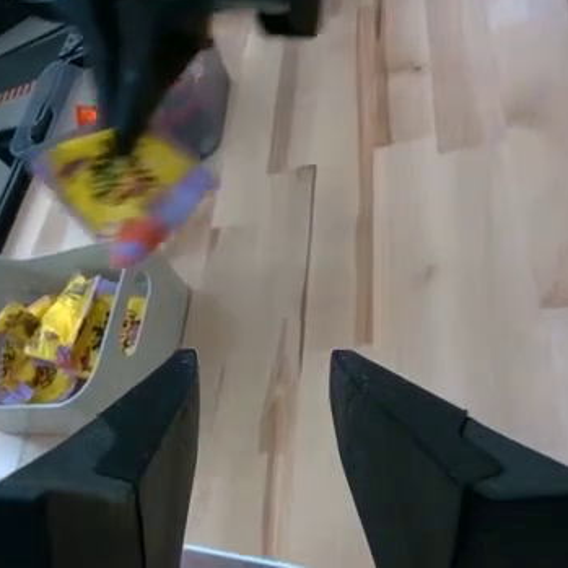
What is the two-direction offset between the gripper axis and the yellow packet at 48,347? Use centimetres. 13 to the left, then 12 down
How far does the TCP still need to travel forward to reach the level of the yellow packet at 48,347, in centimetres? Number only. 25
